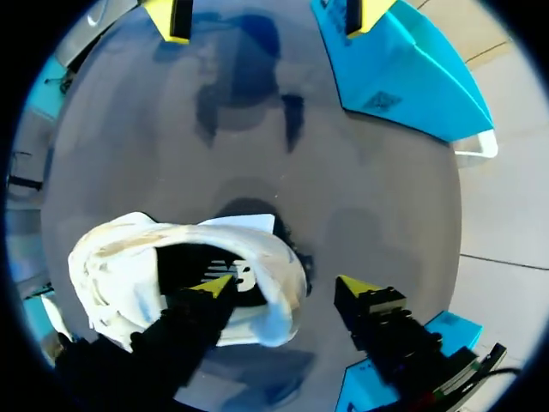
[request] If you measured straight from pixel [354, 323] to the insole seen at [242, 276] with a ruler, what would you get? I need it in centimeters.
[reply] 10.1 centimeters
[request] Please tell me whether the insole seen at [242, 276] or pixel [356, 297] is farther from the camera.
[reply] the insole seen at [242, 276]
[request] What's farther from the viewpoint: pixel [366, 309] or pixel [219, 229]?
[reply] pixel [219, 229]
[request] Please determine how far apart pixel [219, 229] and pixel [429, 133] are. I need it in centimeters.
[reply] 37.7 centimeters
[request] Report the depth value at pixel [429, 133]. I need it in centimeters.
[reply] 24.1 centimeters
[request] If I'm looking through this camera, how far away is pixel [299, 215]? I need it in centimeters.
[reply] 19.6 centimeters
